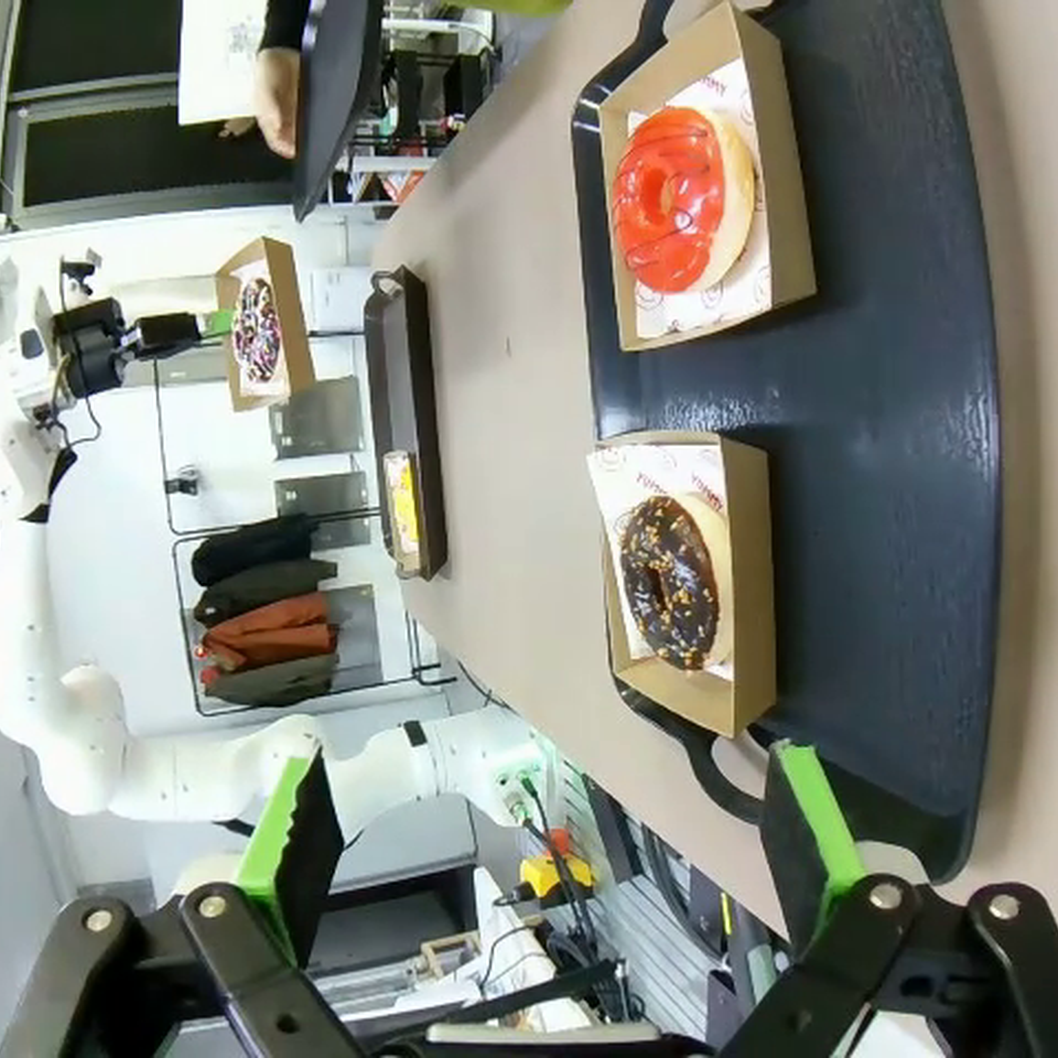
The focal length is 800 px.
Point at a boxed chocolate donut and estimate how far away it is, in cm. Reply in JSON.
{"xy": [684, 497], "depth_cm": 39.7}
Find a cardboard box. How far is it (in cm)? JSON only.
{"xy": [721, 38], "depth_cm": 29.6}
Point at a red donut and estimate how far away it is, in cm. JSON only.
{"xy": [684, 188], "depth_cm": 33.3}
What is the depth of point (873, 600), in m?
0.315
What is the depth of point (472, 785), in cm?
111.6
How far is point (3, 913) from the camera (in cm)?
286.4
